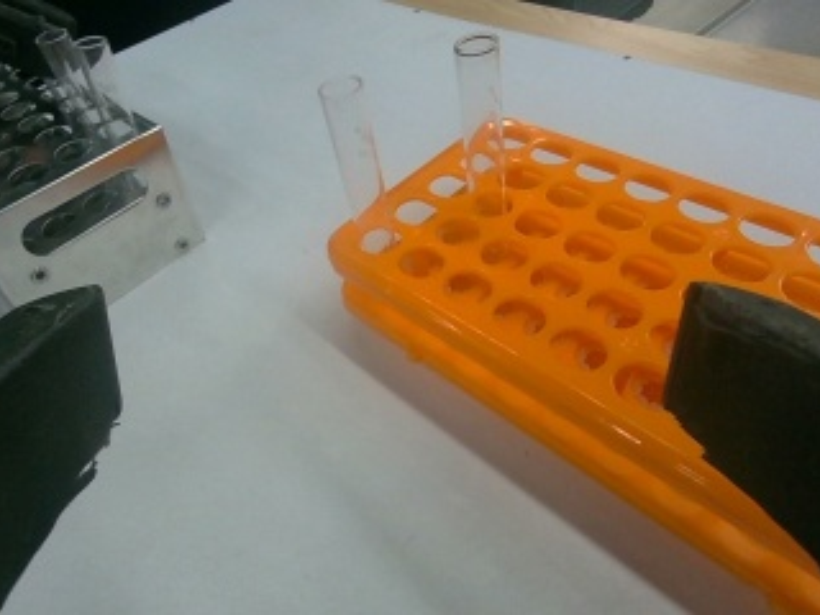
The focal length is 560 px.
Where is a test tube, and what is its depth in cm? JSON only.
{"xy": [342, 93], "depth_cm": 18.2}
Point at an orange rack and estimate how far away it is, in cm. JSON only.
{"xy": [521, 290], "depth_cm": 19.9}
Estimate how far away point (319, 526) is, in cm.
20.1
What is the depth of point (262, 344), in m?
0.262
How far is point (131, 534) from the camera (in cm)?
20.8
